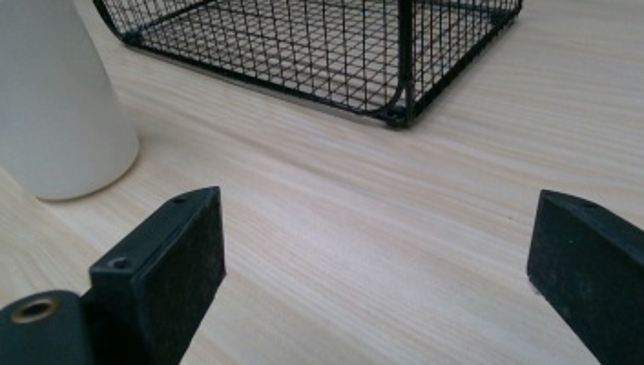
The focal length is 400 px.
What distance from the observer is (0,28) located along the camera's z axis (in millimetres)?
163

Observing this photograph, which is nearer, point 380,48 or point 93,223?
point 93,223

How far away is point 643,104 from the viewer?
0.763 ft

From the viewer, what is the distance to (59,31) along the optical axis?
0.181m

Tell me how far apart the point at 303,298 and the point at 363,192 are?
0.215ft

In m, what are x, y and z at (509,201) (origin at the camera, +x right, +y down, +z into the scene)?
(0.091, 0.009, 0.188)

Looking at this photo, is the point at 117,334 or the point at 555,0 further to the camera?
the point at 555,0

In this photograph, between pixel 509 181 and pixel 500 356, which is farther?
pixel 509 181

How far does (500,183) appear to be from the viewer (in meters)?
0.198

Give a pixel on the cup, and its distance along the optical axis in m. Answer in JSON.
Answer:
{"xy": [30, 77], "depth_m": 0.177}

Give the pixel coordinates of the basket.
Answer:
[316,22]

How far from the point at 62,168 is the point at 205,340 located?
4.85 inches

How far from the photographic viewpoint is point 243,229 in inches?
7.65

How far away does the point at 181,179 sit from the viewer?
0.228 m

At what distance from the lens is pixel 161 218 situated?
0.257ft

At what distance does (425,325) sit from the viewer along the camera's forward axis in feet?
0.485

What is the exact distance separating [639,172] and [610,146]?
2.2 centimetres

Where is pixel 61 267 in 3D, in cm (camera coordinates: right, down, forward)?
(-12.2, 4.0, 18.9)

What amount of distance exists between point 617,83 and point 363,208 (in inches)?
7.90
